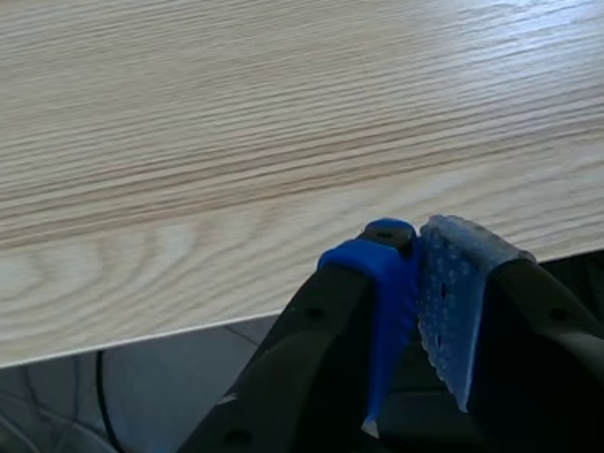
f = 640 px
can see the table:
yes
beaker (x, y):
no beaker in view
